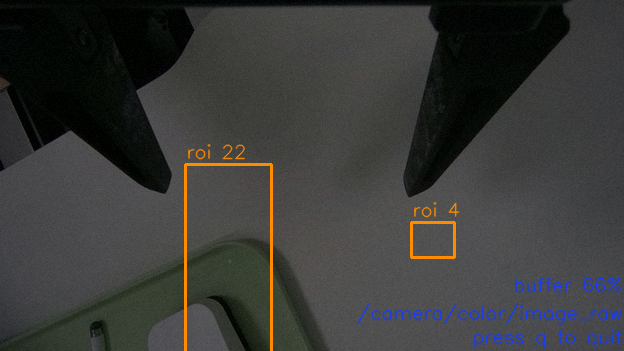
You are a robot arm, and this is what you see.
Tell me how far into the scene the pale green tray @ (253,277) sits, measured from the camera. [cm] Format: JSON {"result_cm": 23.6}
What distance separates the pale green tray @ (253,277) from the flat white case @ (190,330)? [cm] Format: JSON {"result_cm": 5.5}
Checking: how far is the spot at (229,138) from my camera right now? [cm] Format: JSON {"result_cm": 24.2}
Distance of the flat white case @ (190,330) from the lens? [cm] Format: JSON {"result_cm": 21.8}
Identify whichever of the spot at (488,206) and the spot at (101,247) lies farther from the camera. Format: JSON {"result": "spot at (101,247)"}
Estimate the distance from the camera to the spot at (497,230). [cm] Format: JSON {"result_cm": 20.7}
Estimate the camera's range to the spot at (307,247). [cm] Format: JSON {"result_cm": 23.1}
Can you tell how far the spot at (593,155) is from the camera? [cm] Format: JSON {"result_cm": 19.6}
